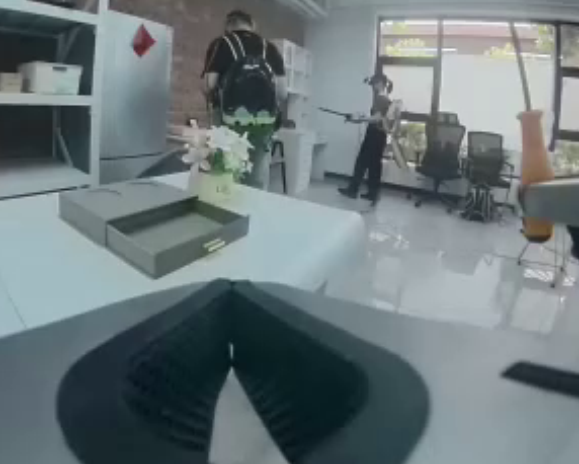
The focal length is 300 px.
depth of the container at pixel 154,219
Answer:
1.9 ft
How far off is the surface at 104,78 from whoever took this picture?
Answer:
4.1 ft
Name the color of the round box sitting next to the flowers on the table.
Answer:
The box is rectangular, and it's gray.
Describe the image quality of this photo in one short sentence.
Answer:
The photo is somewhat soft and low in resolution, with bright daylight coming through the windows.
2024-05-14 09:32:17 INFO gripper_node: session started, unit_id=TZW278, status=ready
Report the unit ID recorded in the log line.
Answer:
TZW278
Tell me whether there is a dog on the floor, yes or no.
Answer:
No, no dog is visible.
